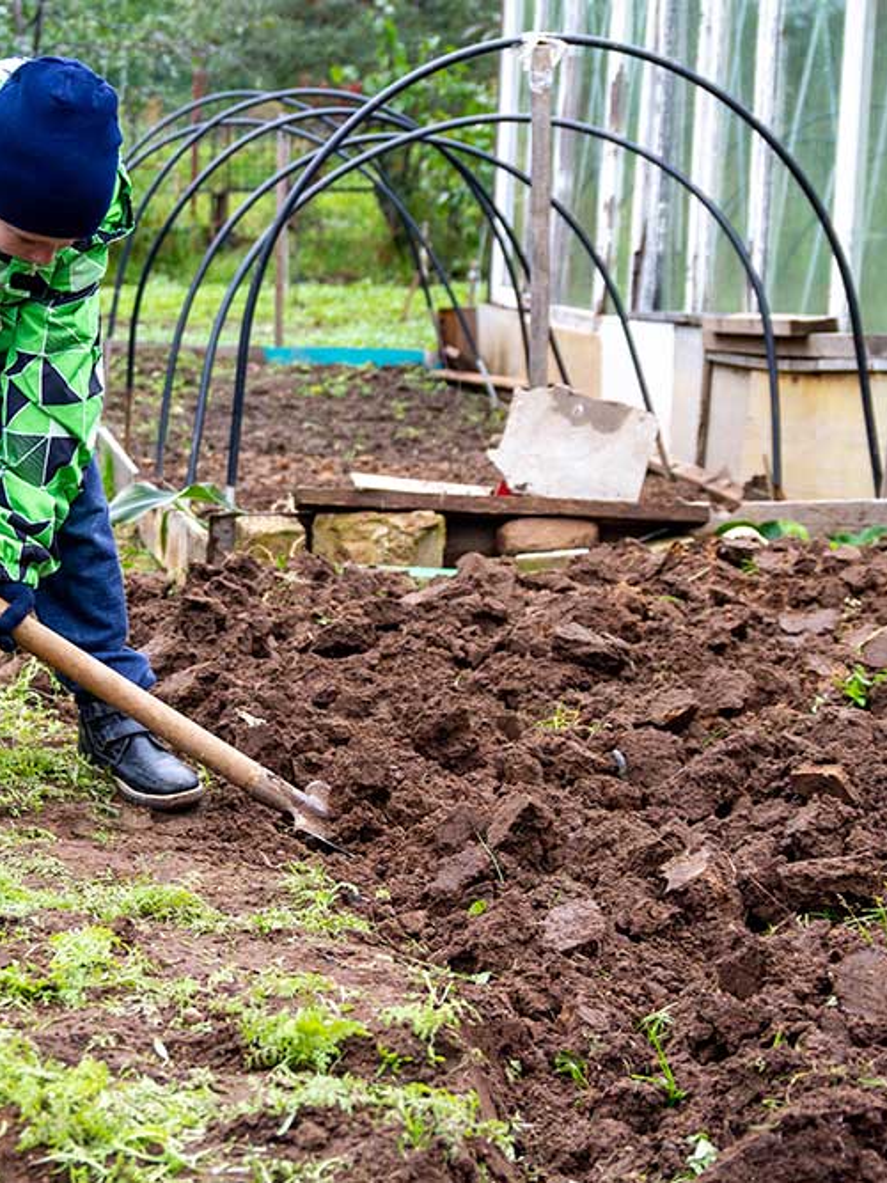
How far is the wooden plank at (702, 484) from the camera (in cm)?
746.5
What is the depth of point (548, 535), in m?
6.137
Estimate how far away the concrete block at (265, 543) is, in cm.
591.6
